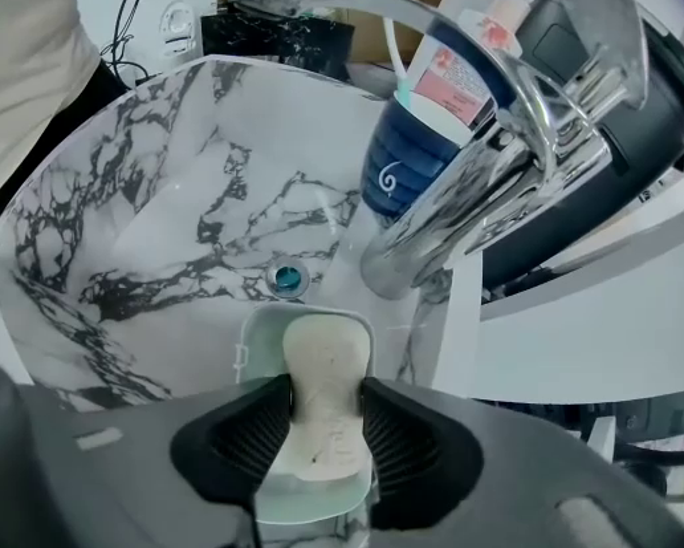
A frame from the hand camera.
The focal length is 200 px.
**Give me the range from the camera to the blue cup at (406, 167). [centimetres] Round it. Tell me briefly.**
Estimated at 13 centimetres.

**From the camera's viewpoint, is the drain at (288, 277) closer in than the surface at (386, 167)? Yes or no?**
No

**How far is the surface at (248, 146) from me, looking through this camera (centimetres)? Round it. Tell me briefly.**
Somewhere near 33 centimetres.

**What distance is there between the drain at (288, 277) and the surface at (248, 146) (centimetres)? Round it. Answer in a sentence.**
The distance is about 28 centimetres.

**Report the depth value at the surface at (212, 133). [centimetres] Round it. Answer in a sentence.**
I'd estimate 30 centimetres.

